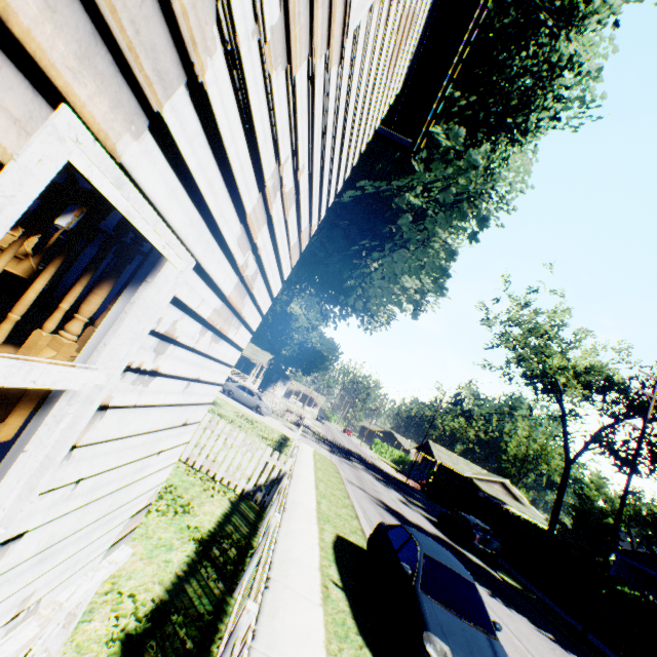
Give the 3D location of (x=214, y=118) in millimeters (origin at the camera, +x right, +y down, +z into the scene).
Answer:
(-508, -932, 1458)

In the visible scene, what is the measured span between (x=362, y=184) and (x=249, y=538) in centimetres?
959

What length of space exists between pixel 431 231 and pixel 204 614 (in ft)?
38.6

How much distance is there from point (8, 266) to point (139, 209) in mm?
488

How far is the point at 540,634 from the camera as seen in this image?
1124cm

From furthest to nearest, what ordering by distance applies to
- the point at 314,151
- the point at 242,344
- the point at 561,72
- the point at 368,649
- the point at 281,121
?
the point at 561,72 > the point at 368,649 > the point at 242,344 > the point at 314,151 > the point at 281,121

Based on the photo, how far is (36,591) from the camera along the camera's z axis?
6.84 ft

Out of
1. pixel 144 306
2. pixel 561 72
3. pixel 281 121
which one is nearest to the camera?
pixel 144 306

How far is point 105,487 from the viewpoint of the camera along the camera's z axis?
2.26 metres

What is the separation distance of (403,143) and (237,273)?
4811mm

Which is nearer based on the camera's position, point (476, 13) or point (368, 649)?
point (476, 13)

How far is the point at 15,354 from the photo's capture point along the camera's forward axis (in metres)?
1.80

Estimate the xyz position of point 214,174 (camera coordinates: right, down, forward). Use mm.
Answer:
(-577, -779, 1657)

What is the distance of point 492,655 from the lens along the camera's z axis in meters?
5.34

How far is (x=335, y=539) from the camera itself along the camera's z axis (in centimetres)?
945

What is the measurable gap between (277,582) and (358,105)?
7.44 metres

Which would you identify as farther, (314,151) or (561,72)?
(561,72)

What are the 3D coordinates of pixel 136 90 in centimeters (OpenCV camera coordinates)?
(-62, -77, 106)

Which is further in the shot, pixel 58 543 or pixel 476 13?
pixel 476 13

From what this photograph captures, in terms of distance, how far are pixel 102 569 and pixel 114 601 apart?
1.77m

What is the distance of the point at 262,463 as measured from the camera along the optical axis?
9.34m

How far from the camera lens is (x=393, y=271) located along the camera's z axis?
12781mm

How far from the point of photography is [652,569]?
2695 cm
